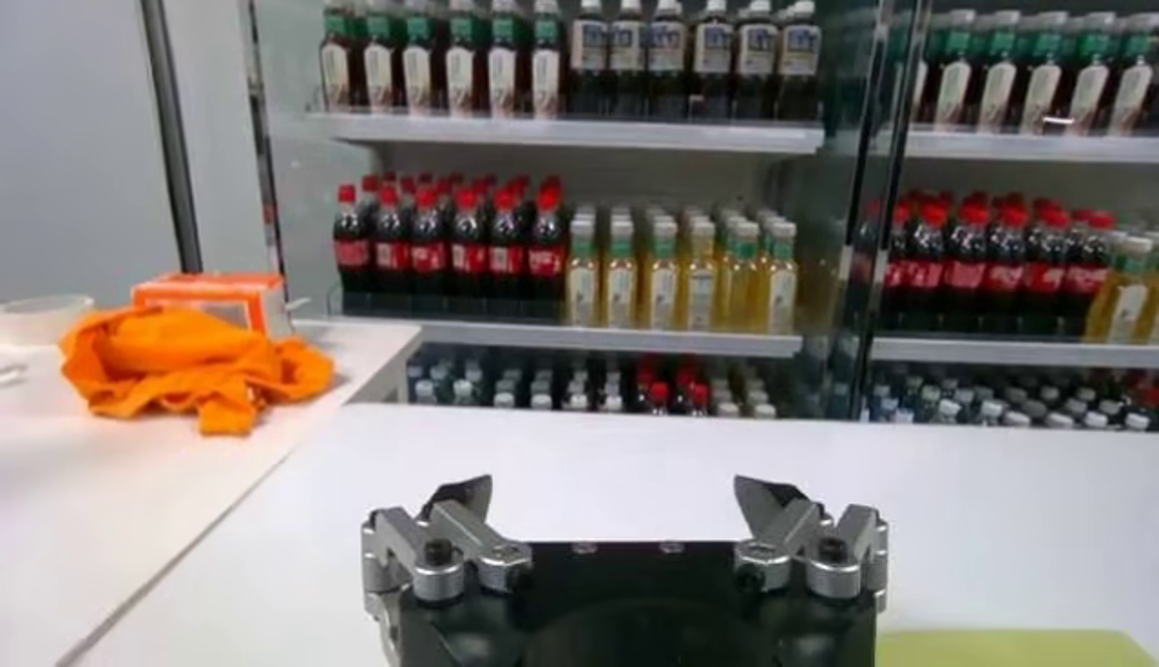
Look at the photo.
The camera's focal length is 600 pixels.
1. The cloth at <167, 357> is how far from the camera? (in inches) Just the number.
23.5
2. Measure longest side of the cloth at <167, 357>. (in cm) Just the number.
24.9
